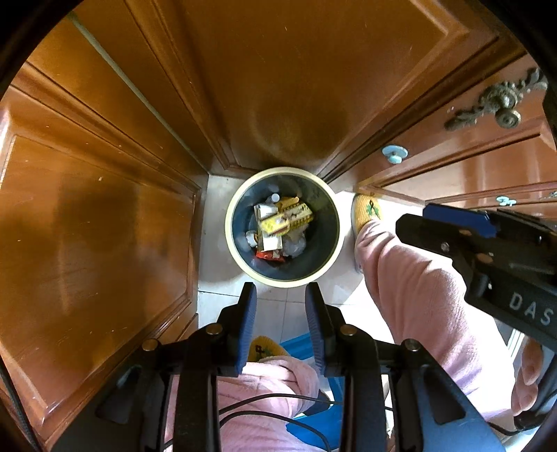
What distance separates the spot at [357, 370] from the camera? 55 millimeters or so.
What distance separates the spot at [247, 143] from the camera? 338 millimeters or so.
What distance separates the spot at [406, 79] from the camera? 116 millimeters or so.
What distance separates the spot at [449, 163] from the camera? 252 millimeters or so.
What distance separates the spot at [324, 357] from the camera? 69 millimeters or so.
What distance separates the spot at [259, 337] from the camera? 516 millimeters or so.
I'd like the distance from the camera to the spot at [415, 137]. Looks like 189 millimeters.
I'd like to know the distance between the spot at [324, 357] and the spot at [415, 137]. ~243 millimeters
